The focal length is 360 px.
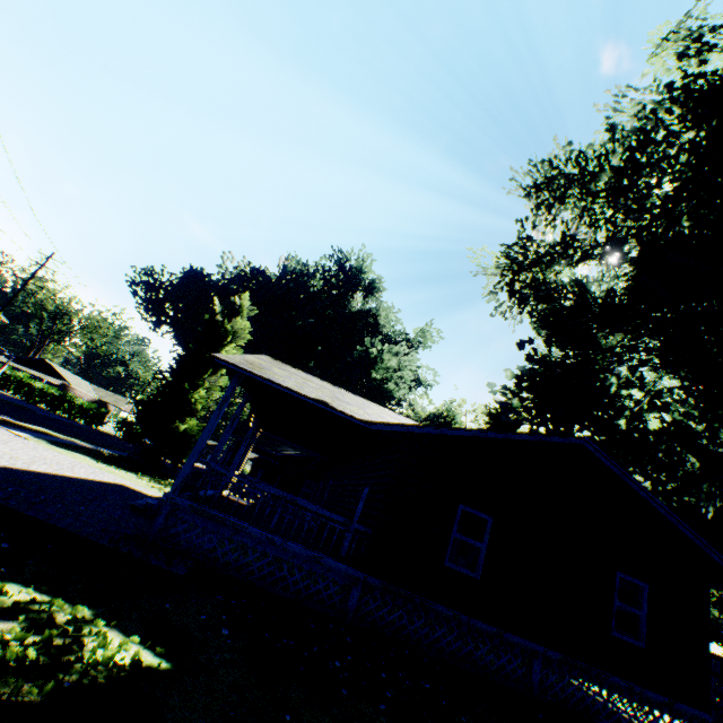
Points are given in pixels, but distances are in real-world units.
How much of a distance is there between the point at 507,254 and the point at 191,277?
41.1 meters

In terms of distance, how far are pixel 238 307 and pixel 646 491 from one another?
82.9ft

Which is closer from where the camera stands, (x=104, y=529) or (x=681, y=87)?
(x=104, y=529)

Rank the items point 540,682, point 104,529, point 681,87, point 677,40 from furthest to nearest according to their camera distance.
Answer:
1. point 677,40
2. point 681,87
3. point 540,682
4. point 104,529

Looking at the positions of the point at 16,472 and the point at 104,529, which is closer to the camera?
the point at 104,529

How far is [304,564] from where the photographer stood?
348 inches

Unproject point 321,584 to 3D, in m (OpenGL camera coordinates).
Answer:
(-0.97, -5.41, -8.76)

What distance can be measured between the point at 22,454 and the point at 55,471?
163 centimetres

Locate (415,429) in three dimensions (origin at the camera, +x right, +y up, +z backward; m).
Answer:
(1.47, -1.87, -9.88)

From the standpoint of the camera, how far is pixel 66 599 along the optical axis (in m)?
4.55

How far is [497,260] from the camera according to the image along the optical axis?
22250 mm

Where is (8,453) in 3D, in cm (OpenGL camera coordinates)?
(-1114, -291, -1141)

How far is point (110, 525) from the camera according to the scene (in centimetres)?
832

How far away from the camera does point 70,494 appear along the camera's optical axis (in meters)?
9.66

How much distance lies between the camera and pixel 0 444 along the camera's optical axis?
1233 centimetres

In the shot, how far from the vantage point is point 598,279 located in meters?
18.6

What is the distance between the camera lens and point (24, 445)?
46.0ft

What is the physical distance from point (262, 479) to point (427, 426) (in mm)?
54042

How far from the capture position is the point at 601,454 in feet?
35.5

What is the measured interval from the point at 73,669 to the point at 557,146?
91.8 feet

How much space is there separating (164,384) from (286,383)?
17.5 meters

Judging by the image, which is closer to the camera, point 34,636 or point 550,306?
point 34,636

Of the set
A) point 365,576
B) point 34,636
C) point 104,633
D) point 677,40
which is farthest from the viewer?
point 677,40
